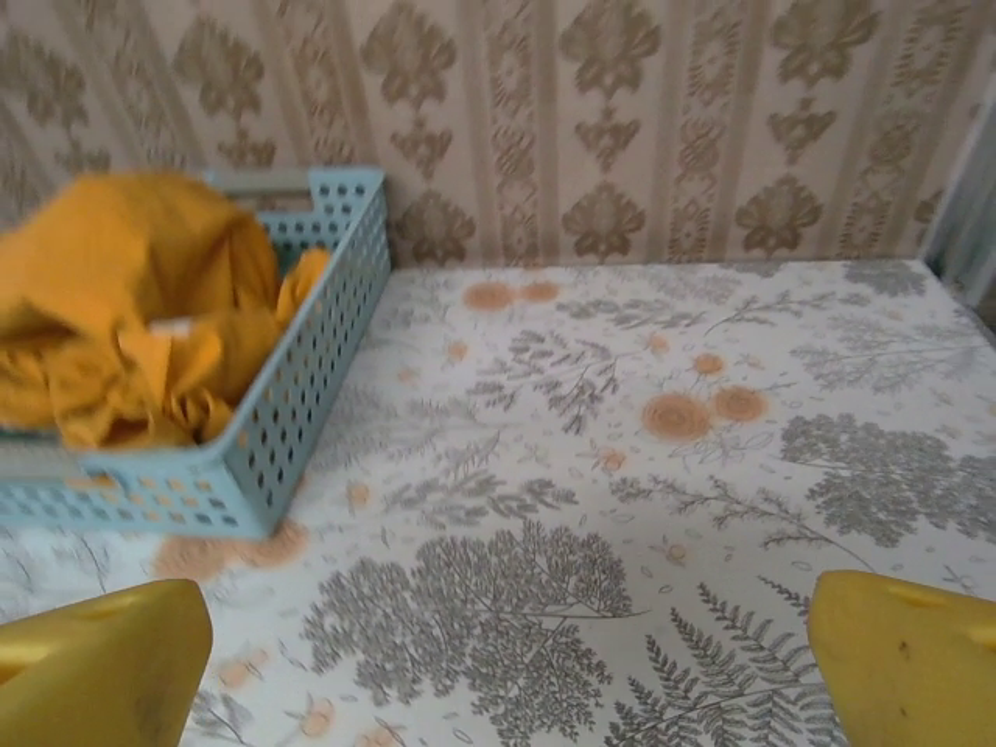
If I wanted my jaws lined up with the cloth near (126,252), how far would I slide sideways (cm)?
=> The TCP must translate sideways to align with the cloth near (126,252), by 18.5 cm to the left.
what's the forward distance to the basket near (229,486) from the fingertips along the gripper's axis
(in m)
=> The axial distance from the jaws to the basket near (229,486) is 0.164 m.
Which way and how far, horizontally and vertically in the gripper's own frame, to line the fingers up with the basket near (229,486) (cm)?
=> The in-plane displacement from the gripper axis to the basket near (229,486) amounts to 12.7 cm to the left and 9.5 cm down.
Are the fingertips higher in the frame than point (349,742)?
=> Yes.
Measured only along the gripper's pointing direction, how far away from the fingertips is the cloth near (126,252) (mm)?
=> Only counting the approach direction, the cloth near (126,252) is forward of the fingertip plane by 227 mm.
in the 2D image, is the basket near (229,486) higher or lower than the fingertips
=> The basket near (229,486) is higher in the 2D image.
